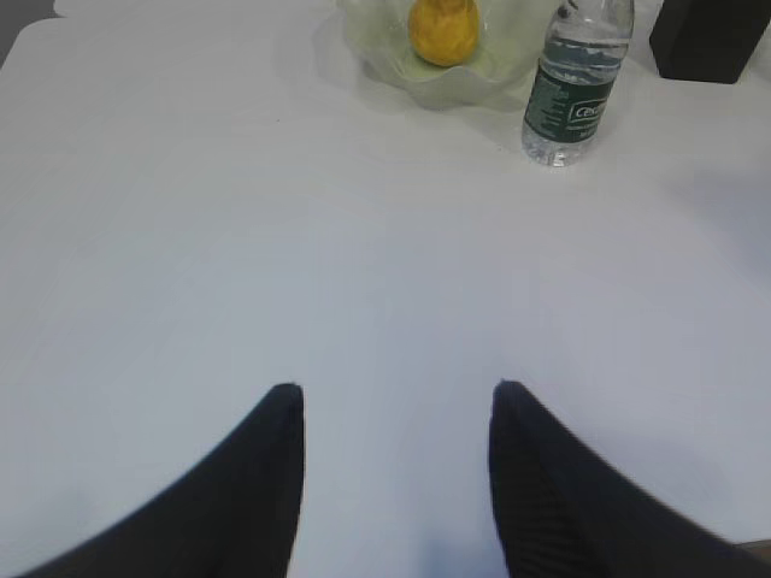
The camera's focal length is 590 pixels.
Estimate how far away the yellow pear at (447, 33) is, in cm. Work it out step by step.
Physical span ≈ 6.3 cm
Endpoints: (410, 33), (477, 33)
Span in pixels = 477 - 410 = 67 px
Distance = focal length × physical span / span in pixels = 590 × 6.3 / 67 = 55.5 cm
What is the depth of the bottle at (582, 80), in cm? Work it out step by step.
Physical span ≈ 5.5 cm
Endpoints: (539, 69), (611, 88)
Span in pixels = √((611 - 539)² + (88 - 69)²) = 74 px
Distance = focal length × physical span / span in pixels = 590 × 5.5 / 74 = 43.9 cm
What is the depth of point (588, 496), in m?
0.078
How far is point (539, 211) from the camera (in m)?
0.466
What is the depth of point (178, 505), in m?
0.077
